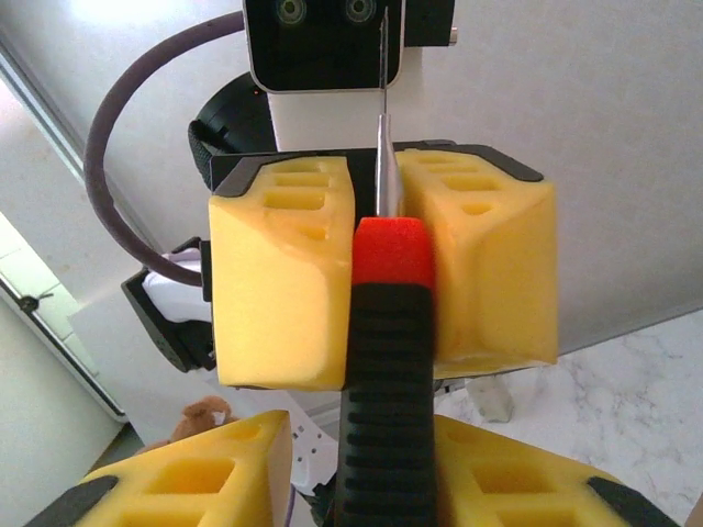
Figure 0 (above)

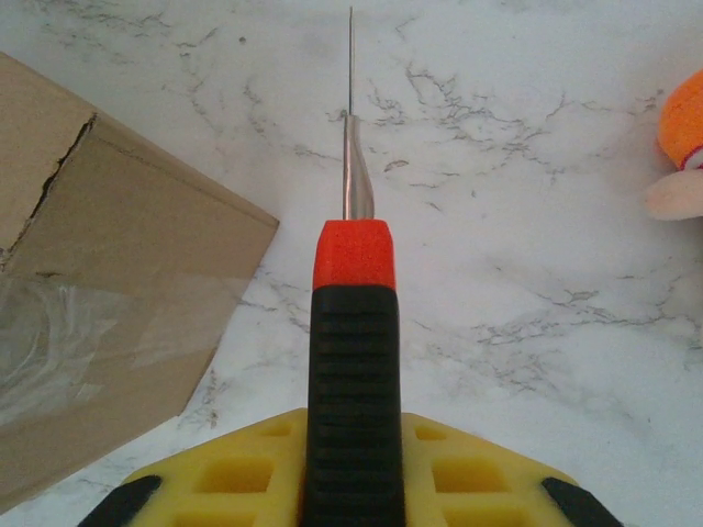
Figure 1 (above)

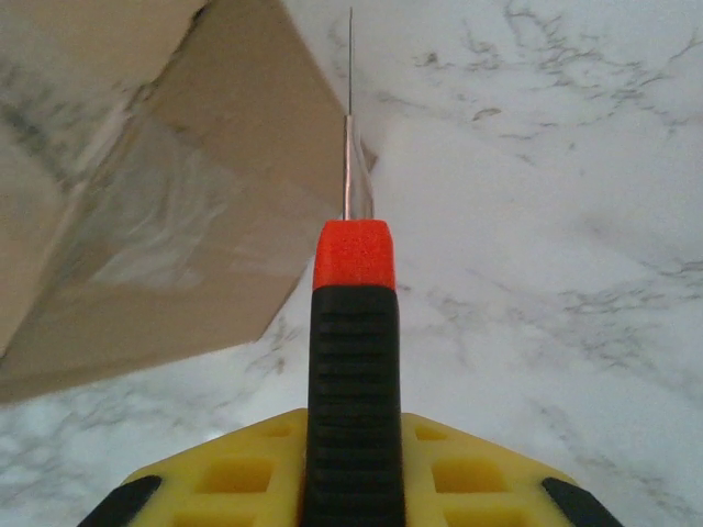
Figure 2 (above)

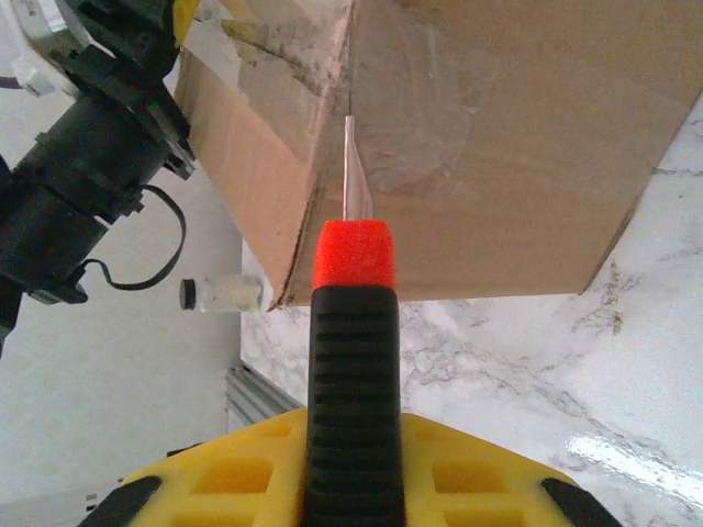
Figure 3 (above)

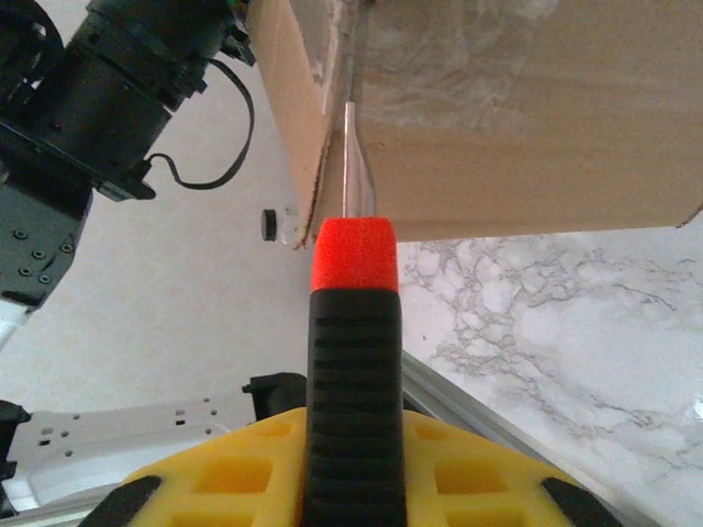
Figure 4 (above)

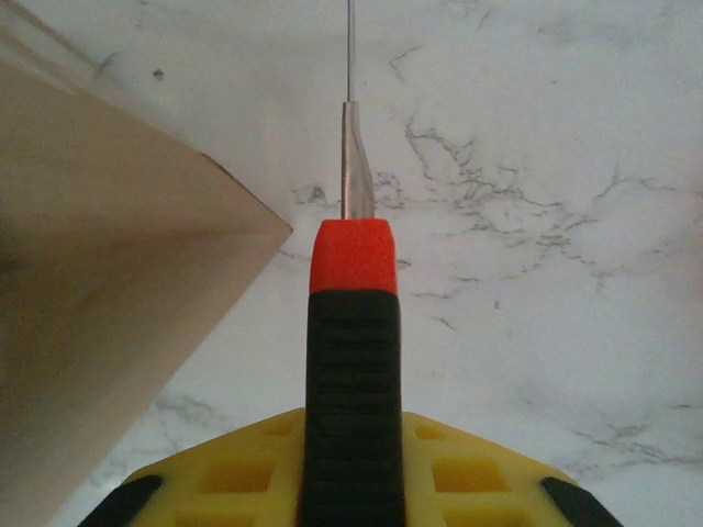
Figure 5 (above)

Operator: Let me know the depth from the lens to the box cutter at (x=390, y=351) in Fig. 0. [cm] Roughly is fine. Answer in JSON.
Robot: {"result_cm": 6}
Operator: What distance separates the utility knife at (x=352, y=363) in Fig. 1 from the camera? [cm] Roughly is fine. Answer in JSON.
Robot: {"result_cm": 7}
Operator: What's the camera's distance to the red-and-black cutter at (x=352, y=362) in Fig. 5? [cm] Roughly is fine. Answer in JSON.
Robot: {"result_cm": 7}
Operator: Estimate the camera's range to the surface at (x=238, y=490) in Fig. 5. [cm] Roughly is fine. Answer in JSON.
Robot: {"result_cm": 7}
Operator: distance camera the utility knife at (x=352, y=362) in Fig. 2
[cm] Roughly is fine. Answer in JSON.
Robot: {"result_cm": 7}
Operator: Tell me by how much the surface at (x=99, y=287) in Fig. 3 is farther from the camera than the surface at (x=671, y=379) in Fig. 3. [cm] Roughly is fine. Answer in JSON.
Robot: {"result_cm": 47}
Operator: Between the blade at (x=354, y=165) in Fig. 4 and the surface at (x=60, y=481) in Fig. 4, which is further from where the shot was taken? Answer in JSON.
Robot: {"result": "surface at (x=60, y=481) in Fig. 4"}
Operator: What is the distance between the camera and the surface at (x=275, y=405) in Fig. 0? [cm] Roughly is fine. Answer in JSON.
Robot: {"result_cm": 49}
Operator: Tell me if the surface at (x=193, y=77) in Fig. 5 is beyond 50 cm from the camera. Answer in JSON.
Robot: {"result": false}
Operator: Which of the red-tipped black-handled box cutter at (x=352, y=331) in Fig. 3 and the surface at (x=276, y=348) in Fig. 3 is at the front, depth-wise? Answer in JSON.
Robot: {"result": "red-tipped black-handled box cutter at (x=352, y=331) in Fig. 3"}
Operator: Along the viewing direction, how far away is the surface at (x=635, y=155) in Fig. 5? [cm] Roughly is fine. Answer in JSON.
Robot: {"result_cm": 19}
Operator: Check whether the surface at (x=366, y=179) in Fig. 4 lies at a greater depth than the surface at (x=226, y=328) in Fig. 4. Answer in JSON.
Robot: {"result": false}
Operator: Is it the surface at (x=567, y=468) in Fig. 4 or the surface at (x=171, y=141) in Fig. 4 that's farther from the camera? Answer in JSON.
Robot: {"result": "surface at (x=171, y=141) in Fig. 4"}
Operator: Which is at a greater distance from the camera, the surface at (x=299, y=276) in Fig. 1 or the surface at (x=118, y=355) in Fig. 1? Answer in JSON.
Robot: {"result": "surface at (x=299, y=276) in Fig. 1"}
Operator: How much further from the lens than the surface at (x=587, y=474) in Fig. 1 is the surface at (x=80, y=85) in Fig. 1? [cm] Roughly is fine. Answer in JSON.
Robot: {"result_cm": 5}
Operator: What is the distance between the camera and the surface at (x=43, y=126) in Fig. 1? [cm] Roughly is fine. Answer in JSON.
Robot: {"result_cm": 10}
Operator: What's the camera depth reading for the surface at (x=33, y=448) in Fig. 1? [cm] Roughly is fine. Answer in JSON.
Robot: {"result_cm": 14}
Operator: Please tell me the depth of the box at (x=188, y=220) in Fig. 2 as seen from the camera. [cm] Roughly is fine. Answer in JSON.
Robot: {"result_cm": 13}
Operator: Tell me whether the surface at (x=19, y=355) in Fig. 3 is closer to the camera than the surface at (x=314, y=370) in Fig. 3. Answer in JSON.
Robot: {"result": false}
